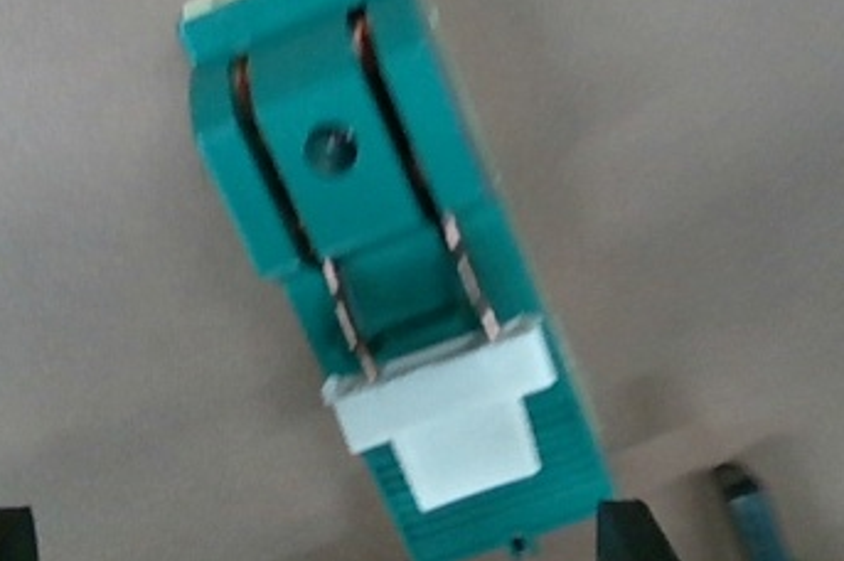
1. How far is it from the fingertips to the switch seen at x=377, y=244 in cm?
Approximately 4.9 centimetres.
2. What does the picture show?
A teal knife switch with a white handle and two metal blades lies on a plain greyish-brown surface, with dark gripper tips at the bottom edge.
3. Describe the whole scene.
A teal electrical knife switch with a white T-shaped handle and two copper-coloured blades lies at a slant on a plain greyish-brown surface. Two dark gripper tips show at the bottom edge, one at the left corner and one right of centre. At the lower right is part of a slim, blurry blue-grey object with a black end.
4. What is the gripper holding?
Nothing that can be seen
